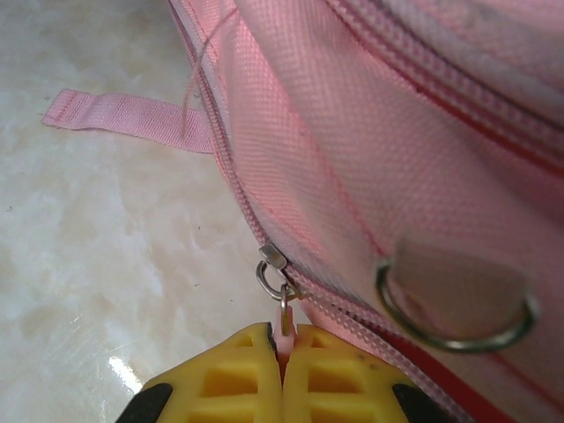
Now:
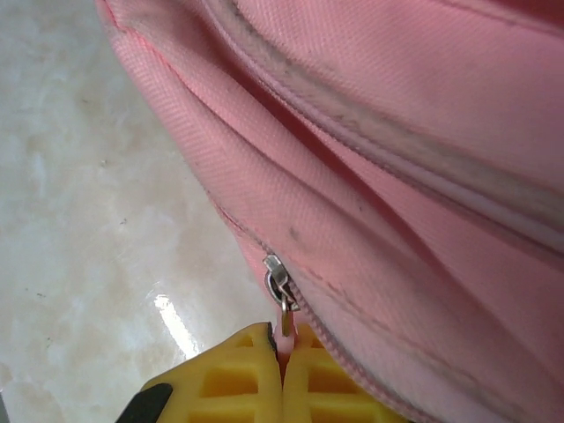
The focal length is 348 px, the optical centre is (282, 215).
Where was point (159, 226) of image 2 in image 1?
[43, 206]
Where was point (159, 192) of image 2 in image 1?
[44, 179]
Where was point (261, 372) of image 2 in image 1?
on the gripper
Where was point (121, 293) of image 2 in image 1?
[4, 270]
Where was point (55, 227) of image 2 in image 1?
out of view
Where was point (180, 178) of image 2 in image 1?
[63, 165]
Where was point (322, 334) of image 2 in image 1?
moved
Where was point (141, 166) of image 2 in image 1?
[27, 161]
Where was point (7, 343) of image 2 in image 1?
out of view
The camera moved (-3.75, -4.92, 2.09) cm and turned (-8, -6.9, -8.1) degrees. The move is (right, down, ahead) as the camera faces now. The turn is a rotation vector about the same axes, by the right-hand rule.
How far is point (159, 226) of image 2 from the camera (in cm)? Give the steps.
In image 1: (43, 206)
Lens distortion: small
Corrected for the turn = (43, 206) rotated by (8, 6.9, 8.1) degrees = (103, 130)
Shift in y = 130 − 226 = -96 px
Pixels from centre = 130 − 215 = -85 px
Depth = (focal length × move down − pixels from centre × move ahead) / shift = (348 × (-4.92) − (-85) × 2.09) / (-96) = (-1712.16 − (-177.65)) / (-96) = -1534.51 / (-96) = 16.0 cm
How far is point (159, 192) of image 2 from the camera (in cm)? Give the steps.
In image 1: (44, 179)
Lens distortion: small
Corrected for the turn = (44, 179) rotated by (8, 6.9, 8.1) degrees = (105, 104)
Shift in y = 104 − 192 = -88 px
Pixels from centre = 104 − 215 = -111 px
Depth = (focal length × move down − pixels from centre × move ahead) / shift = (348 × (-4.92) − (-111) × 2.09) / (-88) = (-1712.16 − (-231.99)) / (-88) = -1480.17 / (-88) = 16.8 cm
